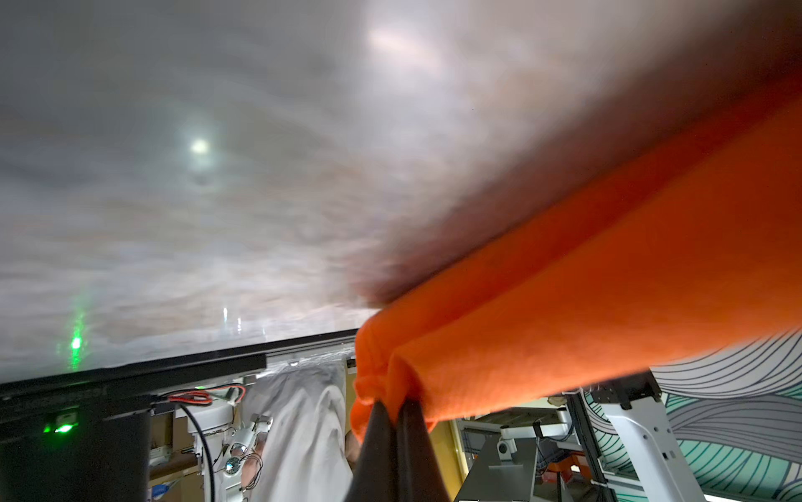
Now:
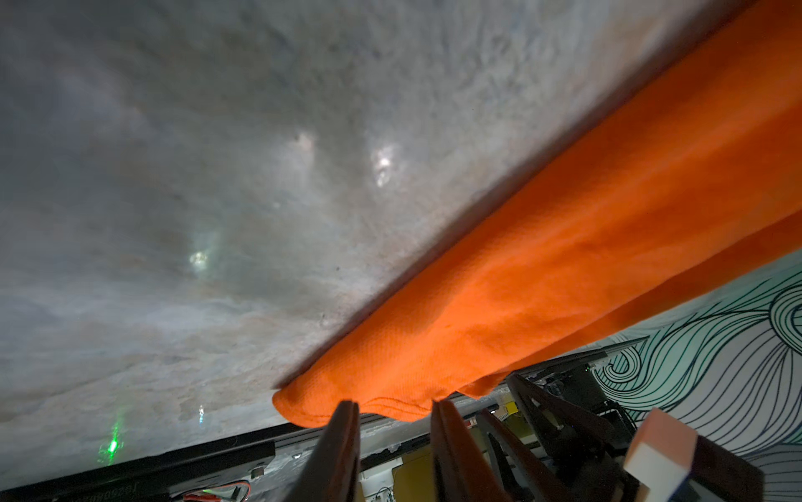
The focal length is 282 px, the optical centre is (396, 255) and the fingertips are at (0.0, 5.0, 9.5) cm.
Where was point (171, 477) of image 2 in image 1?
[148, 382]
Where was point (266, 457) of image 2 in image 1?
[259, 368]
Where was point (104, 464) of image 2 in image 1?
[67, 370]
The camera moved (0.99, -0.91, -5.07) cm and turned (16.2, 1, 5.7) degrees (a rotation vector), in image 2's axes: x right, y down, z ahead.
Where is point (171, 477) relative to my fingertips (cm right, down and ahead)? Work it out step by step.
Same point in image 1: (148, 382)
Lens distortion: small
With the camera's turn undone = (148, 382) rotated by (-16.2, -1, -5.7) degrees = (105, 532)
Disparity in x = 105 − 171 = -66 px
Pixels from centre = 105 − 396 = -291 px
Depth = (focal length × move right − pixels from centre × move ahead) / disparity = (282 × 0.99 − (-291) × (-5.07)) / (-66) = (279.18 − 1475.37) / (-66) = -1196.19 / (-66) = 18.1 cm
Right of the camera ≈ -14.5 cm
Down from the camera ≈ 13.3 cm
From the fingertips = (right, down, depth) − fingertips = (-14.5, 13.3, 18.1) − (0.0, 5.0, 9.5) = (-14.5, 8.3, 8.6) cm
Between the fingers? no
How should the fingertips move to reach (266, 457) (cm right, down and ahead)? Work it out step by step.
Same point in image 1: (259, 368)
Lens distortion: small, but non-square pixels can throw off triangulation
Depth by eye ≈ 20.4 cm
Right of the camera ≈ -9.4 cm
Down from the camera ≈ 13.7 cm
From the fingertips = (right, down, depth) − fingertips = (-9.4, 13.7, 20.4) − (0.0, 5.0, 9.5) = (-9.4, 8.7, 10.9) cm
Between the fingers? no
